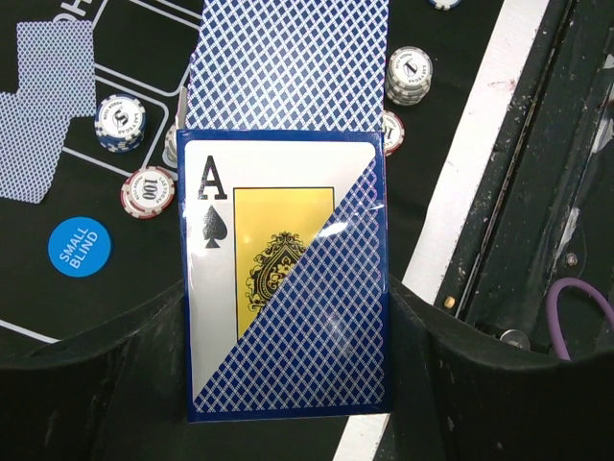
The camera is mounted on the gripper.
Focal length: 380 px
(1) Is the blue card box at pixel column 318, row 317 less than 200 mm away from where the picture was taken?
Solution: Yes
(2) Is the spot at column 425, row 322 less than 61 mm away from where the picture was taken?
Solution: No
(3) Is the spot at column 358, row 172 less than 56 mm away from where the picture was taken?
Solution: No
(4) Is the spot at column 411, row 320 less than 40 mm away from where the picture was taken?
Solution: No
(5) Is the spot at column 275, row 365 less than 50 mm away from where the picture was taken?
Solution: No
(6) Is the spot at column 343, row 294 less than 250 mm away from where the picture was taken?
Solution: Yes
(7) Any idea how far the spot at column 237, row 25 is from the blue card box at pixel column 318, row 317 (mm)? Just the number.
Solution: 93
